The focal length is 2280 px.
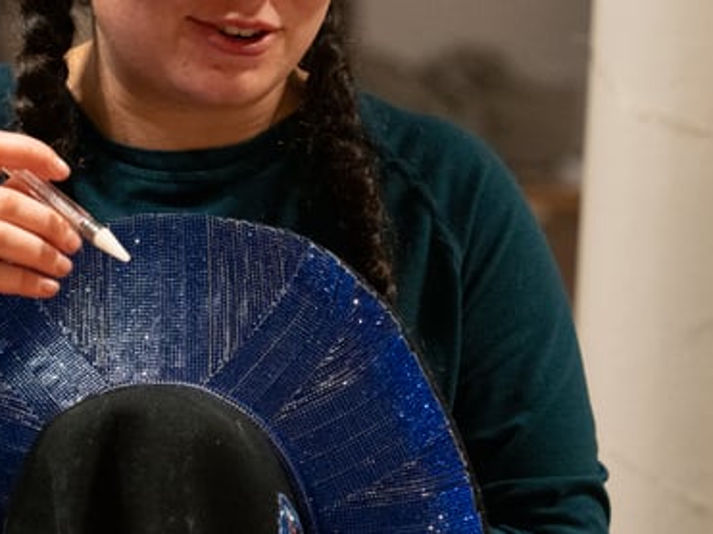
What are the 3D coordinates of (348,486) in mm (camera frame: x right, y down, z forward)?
(-5, 129, 1345)

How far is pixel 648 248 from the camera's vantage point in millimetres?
2101

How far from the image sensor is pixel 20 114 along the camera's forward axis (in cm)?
155

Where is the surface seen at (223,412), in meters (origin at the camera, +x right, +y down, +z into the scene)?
(-0.08, 0.09, 1.34)

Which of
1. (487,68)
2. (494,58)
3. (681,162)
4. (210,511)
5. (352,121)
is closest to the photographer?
(210,511)

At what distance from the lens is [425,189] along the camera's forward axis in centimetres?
157

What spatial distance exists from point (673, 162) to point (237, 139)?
24.9 inches

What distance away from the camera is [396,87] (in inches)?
150

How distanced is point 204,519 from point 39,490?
0.10 m

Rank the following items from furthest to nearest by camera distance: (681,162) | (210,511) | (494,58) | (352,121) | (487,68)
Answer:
(494,58) > (487,68) > (681,162) > (352,121) > (210,511)

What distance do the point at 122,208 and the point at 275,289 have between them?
0.66ft

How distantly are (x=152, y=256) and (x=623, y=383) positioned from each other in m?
0.83

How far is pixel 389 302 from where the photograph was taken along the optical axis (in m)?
1.51

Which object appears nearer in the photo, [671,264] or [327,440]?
[327,440]

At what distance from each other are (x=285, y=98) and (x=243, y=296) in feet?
0.86

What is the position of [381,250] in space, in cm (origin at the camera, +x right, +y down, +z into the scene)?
(2, -1, 153)

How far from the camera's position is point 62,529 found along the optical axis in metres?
1.31

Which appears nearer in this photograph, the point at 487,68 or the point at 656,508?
the point at 656,508

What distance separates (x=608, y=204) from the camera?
2.12 m

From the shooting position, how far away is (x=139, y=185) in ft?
5.04

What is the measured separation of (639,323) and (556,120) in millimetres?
1899

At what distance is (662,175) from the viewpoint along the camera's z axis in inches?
82.0
